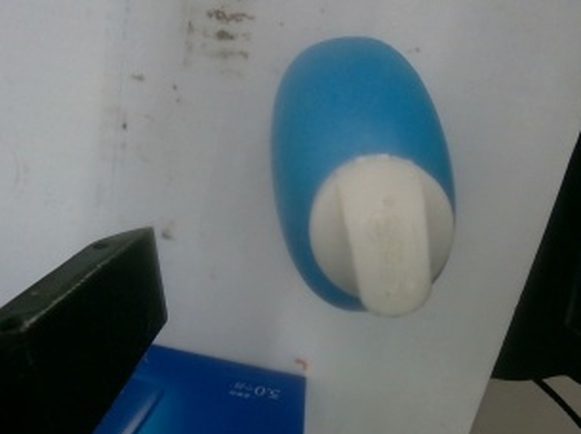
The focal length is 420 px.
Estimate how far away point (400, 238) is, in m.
0.085
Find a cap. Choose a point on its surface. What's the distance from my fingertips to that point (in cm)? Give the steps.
Where the fingertips would meet: at (359, 256), depth ~ 11.4 cm
Cap: at (383, 236), depth ~ 8.4 cm
Forward = object depth - fingertip depth = 8.4 - 11.4 = -3.0 cm
Right of the fingertips ~ 0.3 cm
Down from the fingertips ~ -0.6 cm
Distance = sqrt(forward**2 + right**2 + down**2) = sqrt((-3.0)**2 + 0.3**2 + (-0.6)**2) = 3.1 cm
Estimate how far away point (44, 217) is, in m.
0.280
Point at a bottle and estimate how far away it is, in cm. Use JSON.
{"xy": [353, 122], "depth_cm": 10.2}
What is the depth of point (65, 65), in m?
0.257
